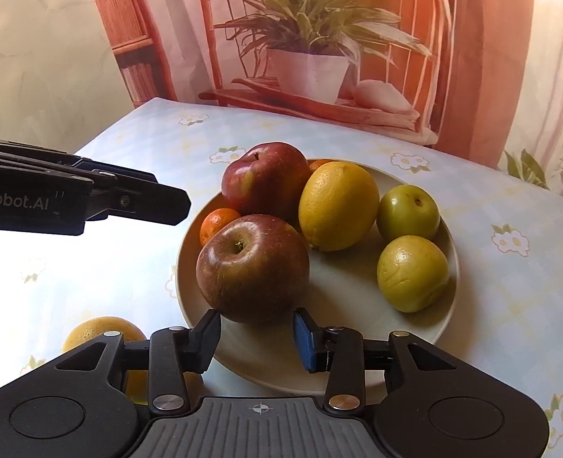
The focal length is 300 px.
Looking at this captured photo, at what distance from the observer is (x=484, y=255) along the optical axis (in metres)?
0.210

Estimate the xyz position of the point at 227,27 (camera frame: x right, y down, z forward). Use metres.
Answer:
(-0.086, -0.353, 0.431)

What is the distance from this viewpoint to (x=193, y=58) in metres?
0.514

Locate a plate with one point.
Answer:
(344, 299)

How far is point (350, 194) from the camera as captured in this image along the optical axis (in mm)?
186

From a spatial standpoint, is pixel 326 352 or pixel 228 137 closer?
pixel 326 352

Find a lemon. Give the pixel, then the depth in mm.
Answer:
[338, 205], 187 mm

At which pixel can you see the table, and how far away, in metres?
(511, 285), 0.187 metres

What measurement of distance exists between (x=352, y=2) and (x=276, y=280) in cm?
38.3

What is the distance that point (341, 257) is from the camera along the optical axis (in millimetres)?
218

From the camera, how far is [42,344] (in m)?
0.185

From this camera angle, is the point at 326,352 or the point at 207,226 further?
the point at 207,226

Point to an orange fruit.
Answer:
[101, 331]

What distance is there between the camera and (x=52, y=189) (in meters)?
0.070

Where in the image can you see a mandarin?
(215,223)

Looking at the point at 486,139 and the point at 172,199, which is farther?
the point at 486,139

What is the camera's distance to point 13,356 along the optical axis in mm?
174

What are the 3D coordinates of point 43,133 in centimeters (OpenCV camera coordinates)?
(-79.8, -34.2, 73.8)

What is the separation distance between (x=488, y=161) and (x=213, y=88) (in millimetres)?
530

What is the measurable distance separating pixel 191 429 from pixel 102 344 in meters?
0.046

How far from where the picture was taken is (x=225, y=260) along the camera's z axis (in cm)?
16.0

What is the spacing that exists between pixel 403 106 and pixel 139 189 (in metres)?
0.403
